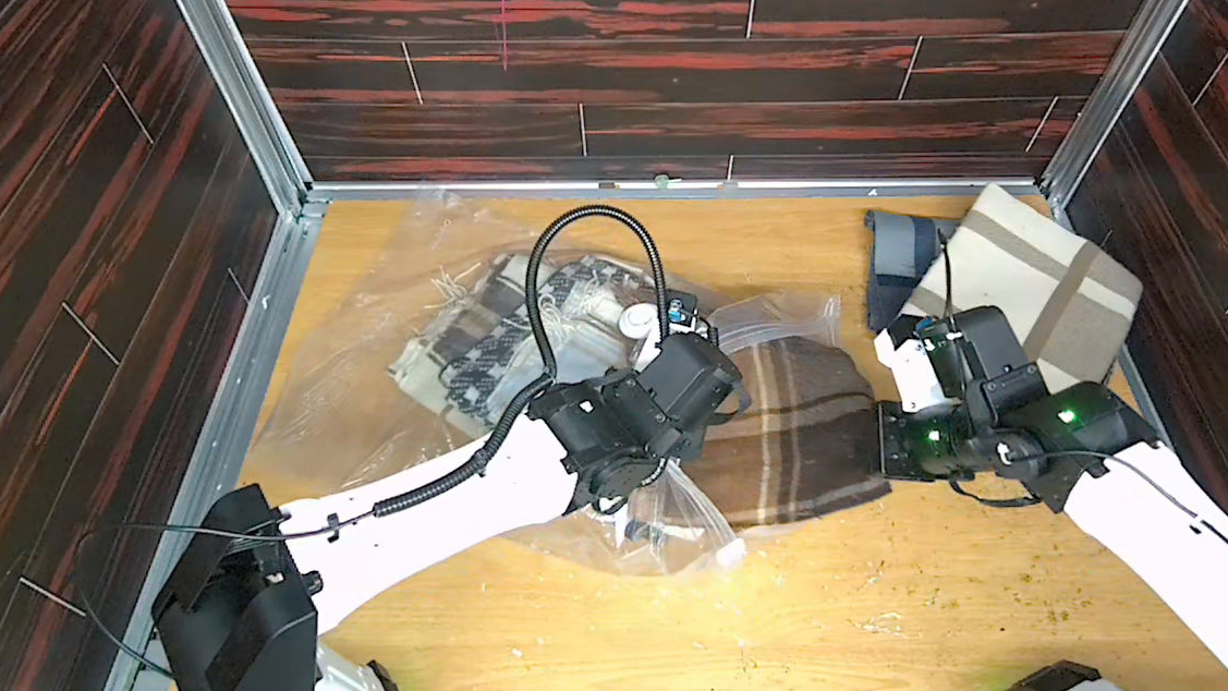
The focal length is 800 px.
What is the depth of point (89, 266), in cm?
81.5
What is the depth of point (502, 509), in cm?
50.9
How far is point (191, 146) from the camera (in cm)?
99.7
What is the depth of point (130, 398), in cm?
88.5
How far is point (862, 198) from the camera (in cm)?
123.2
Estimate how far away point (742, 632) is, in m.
0.832
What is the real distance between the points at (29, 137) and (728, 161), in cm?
85.6
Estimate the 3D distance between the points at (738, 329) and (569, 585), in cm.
33.2
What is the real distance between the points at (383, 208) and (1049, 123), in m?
0.999
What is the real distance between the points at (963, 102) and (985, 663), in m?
0.726
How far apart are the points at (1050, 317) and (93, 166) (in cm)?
109.7
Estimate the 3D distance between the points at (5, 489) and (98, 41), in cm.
44.5
